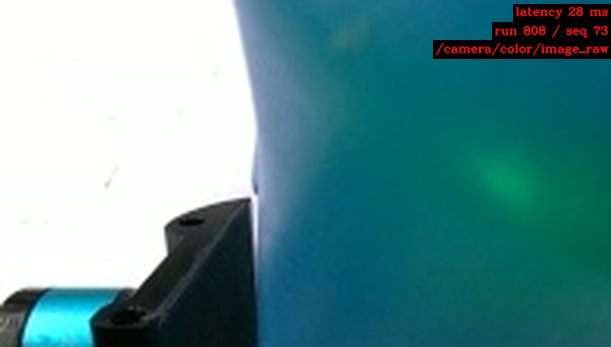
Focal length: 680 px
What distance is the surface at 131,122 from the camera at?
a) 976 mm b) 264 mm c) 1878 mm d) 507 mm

b)

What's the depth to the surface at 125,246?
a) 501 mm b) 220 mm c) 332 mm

b)

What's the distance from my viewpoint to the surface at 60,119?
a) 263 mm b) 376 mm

a)

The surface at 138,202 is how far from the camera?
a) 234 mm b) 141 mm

a)

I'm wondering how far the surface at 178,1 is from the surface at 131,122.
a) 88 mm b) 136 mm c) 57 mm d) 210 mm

a)

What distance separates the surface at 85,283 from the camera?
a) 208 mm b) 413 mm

a)

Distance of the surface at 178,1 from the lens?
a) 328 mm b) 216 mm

a)

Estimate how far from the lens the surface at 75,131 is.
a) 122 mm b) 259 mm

b)

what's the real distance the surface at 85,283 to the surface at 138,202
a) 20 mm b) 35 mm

b)

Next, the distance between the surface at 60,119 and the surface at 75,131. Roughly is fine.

9 mm

